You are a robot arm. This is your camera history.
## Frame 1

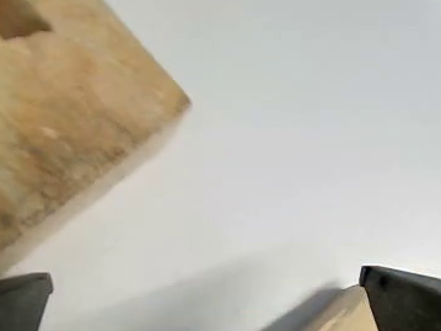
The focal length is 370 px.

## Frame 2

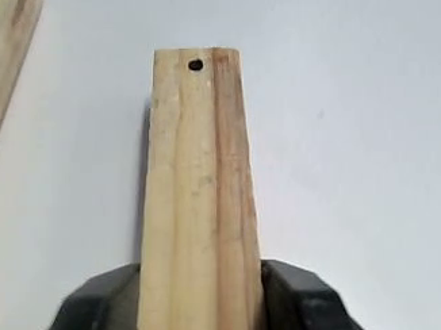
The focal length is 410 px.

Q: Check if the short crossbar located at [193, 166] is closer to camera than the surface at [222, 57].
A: Yes.
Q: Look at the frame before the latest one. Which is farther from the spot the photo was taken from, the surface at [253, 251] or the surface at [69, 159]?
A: The surface at [253, 251] is further away.
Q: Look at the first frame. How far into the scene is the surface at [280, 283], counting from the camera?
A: Maybe 5.7 in.
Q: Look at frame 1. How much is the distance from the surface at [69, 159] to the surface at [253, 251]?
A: Looks like 3.1 in.
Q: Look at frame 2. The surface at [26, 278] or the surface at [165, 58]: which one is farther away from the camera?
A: My answer is the surface at [165, 58].
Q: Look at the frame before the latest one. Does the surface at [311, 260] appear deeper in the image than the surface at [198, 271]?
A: Yes.
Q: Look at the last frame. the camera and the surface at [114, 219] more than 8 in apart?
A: No.
